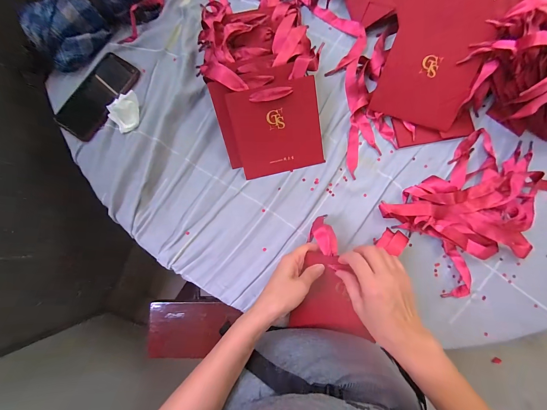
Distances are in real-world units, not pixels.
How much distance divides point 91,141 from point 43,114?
94 millimetres

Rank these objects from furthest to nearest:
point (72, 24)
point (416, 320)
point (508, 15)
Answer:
point (72, 24) > point (508, 15) > point (416, 320)

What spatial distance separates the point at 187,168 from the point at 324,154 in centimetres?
24.3

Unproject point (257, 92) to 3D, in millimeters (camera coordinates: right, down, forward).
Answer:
(-24, -171, 368)

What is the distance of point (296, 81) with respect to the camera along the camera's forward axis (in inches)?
14.45

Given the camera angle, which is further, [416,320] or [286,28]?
[286,28]

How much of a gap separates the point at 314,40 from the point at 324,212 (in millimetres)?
332

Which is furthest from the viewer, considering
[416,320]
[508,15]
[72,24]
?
[72,24]

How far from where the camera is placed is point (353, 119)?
43.0cm

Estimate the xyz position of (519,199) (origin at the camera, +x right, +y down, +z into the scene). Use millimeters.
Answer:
(419, -10, 410)

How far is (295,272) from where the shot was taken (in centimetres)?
32.4

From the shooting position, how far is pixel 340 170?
42.3 cm

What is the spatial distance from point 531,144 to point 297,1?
1.625 ft

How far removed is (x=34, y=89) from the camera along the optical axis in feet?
1.423

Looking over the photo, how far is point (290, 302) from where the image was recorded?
0.300 meters

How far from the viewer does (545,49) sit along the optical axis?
0.333 meters

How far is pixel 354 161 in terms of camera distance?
426 mm

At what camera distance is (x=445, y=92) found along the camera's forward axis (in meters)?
0.401

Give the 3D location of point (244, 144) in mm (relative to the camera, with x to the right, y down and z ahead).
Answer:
(-48, -100, 398)

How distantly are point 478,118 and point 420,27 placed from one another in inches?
7.41

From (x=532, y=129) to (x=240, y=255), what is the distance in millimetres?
544

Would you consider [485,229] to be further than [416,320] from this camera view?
Yes

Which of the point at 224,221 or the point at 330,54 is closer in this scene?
the point at 224,221
